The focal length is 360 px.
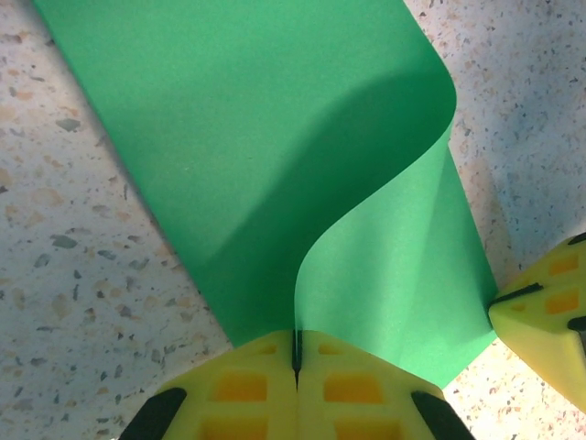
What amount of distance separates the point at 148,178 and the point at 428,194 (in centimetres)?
8.2

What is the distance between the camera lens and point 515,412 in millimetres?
150

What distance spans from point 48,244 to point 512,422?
0.183 metres

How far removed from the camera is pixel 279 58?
3.79 inches

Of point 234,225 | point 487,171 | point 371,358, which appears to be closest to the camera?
point 371,358

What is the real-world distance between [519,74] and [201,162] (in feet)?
0.413

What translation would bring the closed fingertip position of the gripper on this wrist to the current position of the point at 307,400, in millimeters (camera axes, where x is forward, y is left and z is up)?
(-34, -1, 4)

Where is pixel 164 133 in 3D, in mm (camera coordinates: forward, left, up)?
(86, 31, 21)

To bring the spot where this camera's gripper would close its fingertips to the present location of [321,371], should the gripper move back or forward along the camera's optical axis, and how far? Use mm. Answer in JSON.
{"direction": "back", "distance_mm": 25}

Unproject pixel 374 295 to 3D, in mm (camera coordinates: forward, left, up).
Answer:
(108, -25, -23)

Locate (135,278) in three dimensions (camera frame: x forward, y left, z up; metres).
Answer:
(0.087, 0.039, -0.014)

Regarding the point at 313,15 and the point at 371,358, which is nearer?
the point at 371,358

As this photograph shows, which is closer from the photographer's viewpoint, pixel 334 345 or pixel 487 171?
pixel 334 345

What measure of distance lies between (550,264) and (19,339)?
0.541 ft

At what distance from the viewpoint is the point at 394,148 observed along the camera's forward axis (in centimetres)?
11.1

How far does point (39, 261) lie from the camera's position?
7.9 centimetres

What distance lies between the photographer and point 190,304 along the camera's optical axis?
3.67 inches

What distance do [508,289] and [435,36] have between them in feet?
0.317

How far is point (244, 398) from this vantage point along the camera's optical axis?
0.231 ft

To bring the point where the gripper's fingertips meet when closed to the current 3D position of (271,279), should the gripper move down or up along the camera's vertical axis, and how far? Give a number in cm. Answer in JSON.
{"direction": "up", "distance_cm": 1.8}

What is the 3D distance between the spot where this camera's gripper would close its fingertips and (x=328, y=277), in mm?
21

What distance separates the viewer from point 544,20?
0.454 ft

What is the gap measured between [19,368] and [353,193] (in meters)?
0.094

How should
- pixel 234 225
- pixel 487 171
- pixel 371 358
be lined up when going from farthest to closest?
pixel 487 171, pixel 234 225, pixel 371 358

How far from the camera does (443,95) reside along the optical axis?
115 mm

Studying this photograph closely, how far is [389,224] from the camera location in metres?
0.107

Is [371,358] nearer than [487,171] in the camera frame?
Yes
